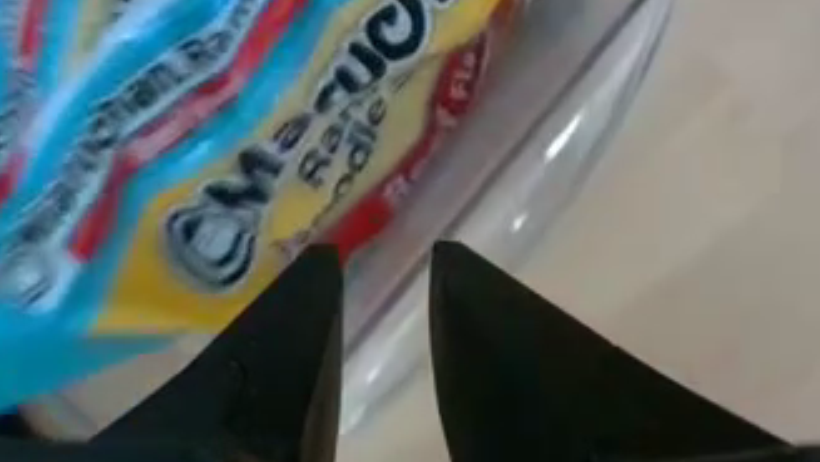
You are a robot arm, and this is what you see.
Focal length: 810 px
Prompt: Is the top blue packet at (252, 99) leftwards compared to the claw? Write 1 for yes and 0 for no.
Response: 1

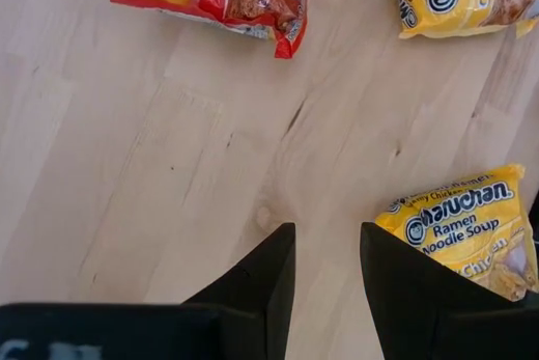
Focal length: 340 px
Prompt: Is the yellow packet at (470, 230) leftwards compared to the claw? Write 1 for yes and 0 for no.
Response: 0

